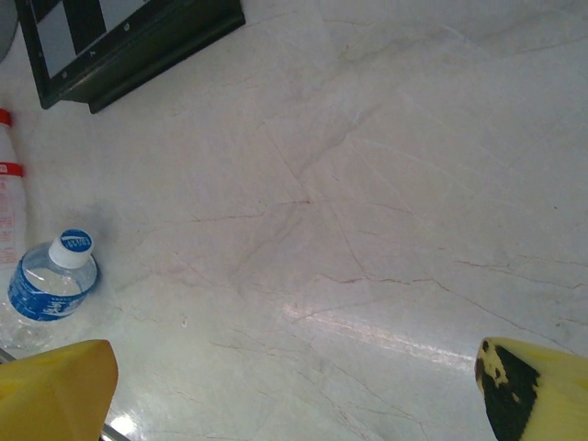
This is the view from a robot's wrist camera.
- jaw tips to the ridged white cap forward along the tool axis: 7.5 inches
- lateral move to align with the ridged white cap: left by 7.3 inches
